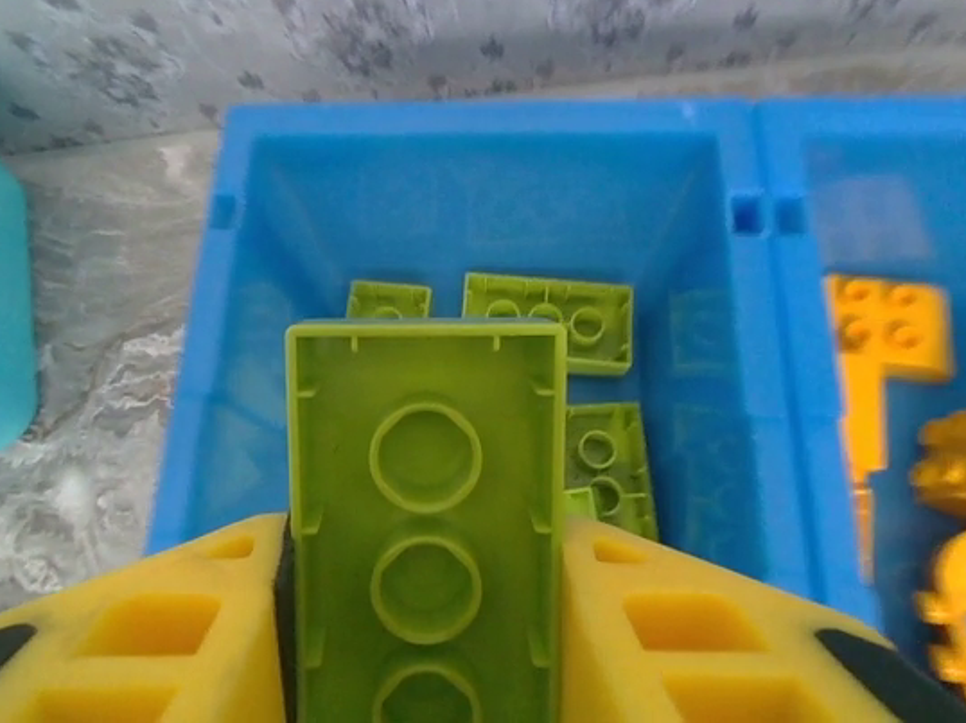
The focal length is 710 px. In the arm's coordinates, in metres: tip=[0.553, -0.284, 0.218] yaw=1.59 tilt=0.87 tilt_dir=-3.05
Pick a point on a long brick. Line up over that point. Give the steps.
Long brick: pixel (428, 452)
Where the gripper would land: (422, 558)
Gap right in the picture: about 0.002 m
Gap up in the picture: about 0.011 m
Picture right, in the arm's axes = (cos(yaw), sin(yaw)) = (cos(1.59), sin(1.59)) = (-0.019, 1.000)
Picture up, in the arm's axes = (-sin(yaw), cos(yaw)) = (-1.000, -0.019)
Move = gap right * picture right + gap up * picture up = 0.002 * (-0.019, 1.000) + 0.011 * (-1.000, -0.019) = (-0.011, 0.002) m
Target = tip + move = (0.553, -0.284) + (-0.011, 0.002) = (0.542, -0.282) m
Length of the move = sqrt((-0.011)^2 + 0.002^2) = 0.011 m
Lined up already (within 0.02 m)? 0.011 < 0.02, so yes
